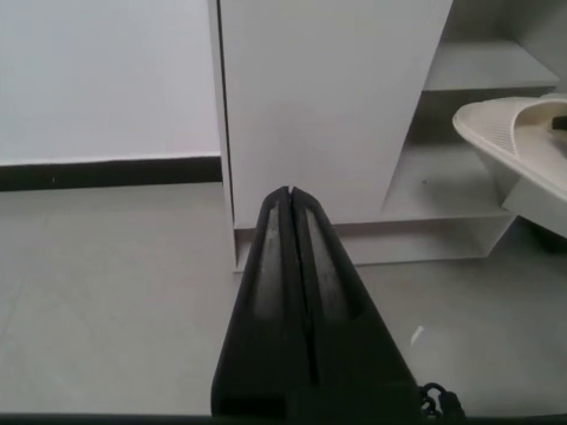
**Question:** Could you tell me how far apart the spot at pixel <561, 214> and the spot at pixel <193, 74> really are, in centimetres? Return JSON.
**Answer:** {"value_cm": 58.7}

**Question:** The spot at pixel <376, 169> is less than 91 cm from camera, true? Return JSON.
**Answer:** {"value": true}

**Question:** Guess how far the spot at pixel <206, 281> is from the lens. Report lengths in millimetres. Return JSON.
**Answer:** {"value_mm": 644}

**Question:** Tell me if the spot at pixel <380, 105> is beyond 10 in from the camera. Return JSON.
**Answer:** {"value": true}

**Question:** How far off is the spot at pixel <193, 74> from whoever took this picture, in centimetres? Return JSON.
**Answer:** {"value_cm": 62.4}

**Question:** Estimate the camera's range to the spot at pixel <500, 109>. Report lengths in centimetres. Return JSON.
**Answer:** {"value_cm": 37.1}

